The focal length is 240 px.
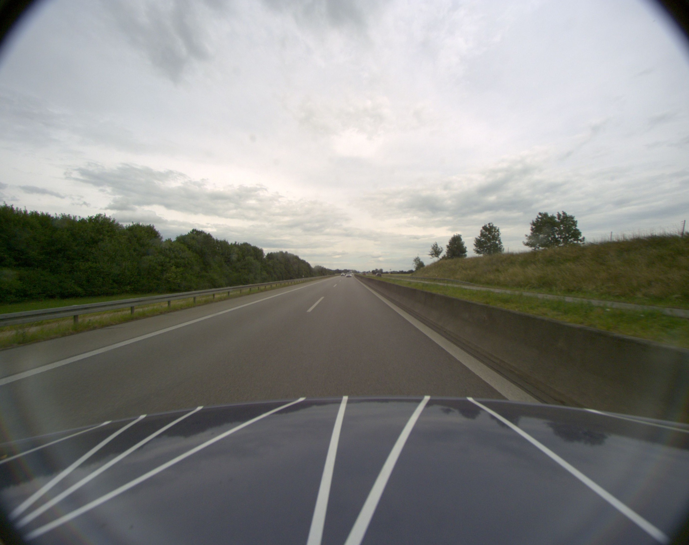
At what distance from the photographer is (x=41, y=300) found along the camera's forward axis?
33.4m

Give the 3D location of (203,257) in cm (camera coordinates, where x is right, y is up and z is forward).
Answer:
(-4053, 505, 6877)

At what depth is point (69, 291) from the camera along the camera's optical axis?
119 feet

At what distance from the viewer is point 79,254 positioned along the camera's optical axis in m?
42.7

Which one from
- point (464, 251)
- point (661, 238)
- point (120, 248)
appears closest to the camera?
point (661, 238)

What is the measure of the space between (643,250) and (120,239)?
73910mm

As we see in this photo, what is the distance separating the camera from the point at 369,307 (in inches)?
442

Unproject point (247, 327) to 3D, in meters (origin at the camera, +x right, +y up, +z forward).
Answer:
(-3.14, -1.66, 7.74)

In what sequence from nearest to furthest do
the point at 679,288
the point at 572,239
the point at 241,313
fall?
the point at 241,313 → the point at 679,288 → the point at 572,239

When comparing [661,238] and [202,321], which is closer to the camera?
[202,321]

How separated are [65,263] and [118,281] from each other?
23.4ft

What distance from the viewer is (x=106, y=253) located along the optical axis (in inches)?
1671

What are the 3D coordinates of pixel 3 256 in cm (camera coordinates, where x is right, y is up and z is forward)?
(-4783, 254, 3378)

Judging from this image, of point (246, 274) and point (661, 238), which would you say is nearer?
point (661, 238)

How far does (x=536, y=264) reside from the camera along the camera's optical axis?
29.7m

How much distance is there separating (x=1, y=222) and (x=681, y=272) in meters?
73.5

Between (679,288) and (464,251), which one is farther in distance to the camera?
(464,251)

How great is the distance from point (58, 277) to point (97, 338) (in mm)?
46353

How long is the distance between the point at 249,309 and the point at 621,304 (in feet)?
66.6

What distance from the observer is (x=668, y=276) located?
15878 mm

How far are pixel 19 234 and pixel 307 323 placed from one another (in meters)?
55.4

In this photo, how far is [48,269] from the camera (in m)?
38.4

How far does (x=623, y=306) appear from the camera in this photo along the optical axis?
12191mm
